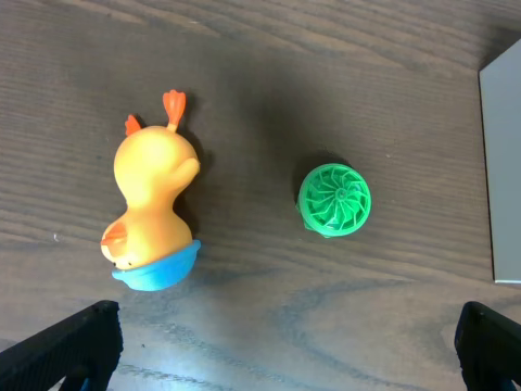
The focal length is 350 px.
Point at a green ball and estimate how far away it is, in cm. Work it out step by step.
Location: (335, 202)
Opposite edges: (297, 199), (370, 199)
Span in pixels = 370 - 297 = 73 px
True span ~ 5.2 cm
Distance = focal length * true span / span in pixels = 350 * 5.2 / 73 = 24.9 cm
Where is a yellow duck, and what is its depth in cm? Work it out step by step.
Location: (156, 163)
Opposite edges: (115, 177), (188, 183)
Span in pixels = sqrt((188 - 115)**2 + (183 - 177)**2) = 73 px
True span ~ 4.4 cm
Distance = focal length * true span / span in pixels = 350 * 4.4 / 73 = 21.1 cm
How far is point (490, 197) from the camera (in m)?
0.292
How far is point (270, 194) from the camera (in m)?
0.267
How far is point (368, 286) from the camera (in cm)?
26.3
